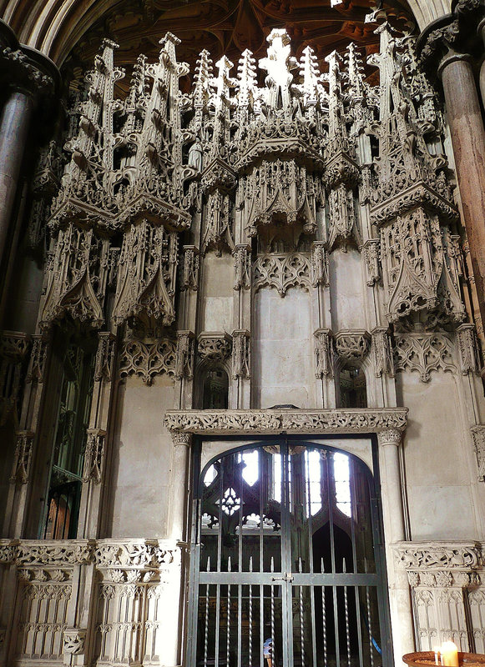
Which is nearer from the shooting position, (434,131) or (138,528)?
(138,528)

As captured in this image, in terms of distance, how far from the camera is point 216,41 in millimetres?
13680

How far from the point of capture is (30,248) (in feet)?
31.6

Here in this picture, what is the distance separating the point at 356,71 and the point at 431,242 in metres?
4.33

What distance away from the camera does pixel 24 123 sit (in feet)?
31.1

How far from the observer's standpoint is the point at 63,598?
25.6 ft

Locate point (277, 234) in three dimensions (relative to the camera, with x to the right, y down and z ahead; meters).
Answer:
(0.59, -1.68, 10.13)

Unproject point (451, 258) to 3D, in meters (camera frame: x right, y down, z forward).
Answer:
(3.15, -1.13, 9.02)

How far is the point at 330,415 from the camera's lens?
8445 millimetres

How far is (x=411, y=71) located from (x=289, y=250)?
166 inches

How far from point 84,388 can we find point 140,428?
17.3ft

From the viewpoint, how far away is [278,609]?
466 inches

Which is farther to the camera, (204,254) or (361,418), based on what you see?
(204,254)

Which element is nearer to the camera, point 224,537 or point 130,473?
point 130,473

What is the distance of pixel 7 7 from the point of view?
9609mm

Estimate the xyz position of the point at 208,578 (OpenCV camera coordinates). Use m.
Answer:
(-0.47, 3.36, 8.20)

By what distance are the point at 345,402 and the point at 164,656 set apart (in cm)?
882

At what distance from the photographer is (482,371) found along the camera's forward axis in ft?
25.4

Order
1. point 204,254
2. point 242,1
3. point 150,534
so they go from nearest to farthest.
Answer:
point 150,534 → point 204,254 → point 242,1

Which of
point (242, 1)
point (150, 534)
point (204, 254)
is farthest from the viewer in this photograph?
point (242, 1)

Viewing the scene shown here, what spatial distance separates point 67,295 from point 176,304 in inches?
65.8

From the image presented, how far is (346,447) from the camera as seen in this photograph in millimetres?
8695

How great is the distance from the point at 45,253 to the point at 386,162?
19.0 ft
